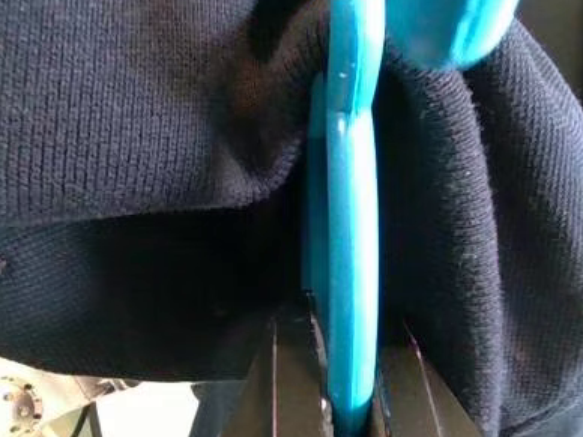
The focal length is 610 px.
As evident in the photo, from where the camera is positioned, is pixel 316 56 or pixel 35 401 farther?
pixel 35 401

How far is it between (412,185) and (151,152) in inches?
1.47

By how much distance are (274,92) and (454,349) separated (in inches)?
1.77

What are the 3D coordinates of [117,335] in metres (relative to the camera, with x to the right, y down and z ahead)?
(-0.033, 0.022, 0.116)

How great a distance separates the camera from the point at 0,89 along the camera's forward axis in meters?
0.080

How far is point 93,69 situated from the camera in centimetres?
8.4

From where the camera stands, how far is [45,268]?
113 mm

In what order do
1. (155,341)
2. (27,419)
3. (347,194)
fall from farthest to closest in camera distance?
(27,419)
(155,341)
(347,194)

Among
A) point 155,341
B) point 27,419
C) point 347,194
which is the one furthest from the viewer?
point 27,419

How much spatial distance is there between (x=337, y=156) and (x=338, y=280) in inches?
0.57

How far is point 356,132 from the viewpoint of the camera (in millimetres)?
69

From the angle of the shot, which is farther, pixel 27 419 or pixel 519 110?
pixel 27 419

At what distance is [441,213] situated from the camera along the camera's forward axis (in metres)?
0.084

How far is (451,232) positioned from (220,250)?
0.153 ft

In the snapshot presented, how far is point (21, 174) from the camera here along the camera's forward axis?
7.8 cm

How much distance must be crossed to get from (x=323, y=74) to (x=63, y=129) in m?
0.036

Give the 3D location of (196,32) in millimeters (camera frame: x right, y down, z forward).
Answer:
(-14, -27, 89)

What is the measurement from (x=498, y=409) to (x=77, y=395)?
1.003ft

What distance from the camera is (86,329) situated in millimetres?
117

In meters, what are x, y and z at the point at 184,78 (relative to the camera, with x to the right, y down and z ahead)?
(-0.016, -0.020, 0.089)

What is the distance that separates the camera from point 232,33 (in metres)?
0.087

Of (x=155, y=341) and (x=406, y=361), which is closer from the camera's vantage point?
(x=406, y=361)

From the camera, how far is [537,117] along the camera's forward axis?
0.289 ft
